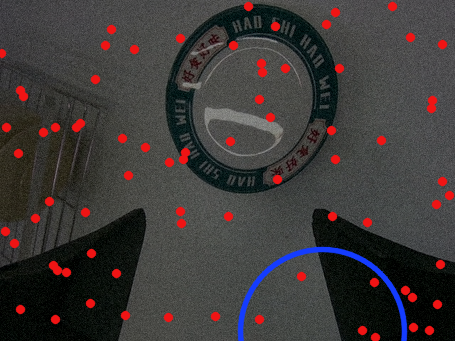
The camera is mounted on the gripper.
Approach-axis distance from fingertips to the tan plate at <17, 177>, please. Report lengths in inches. 6.0 inches
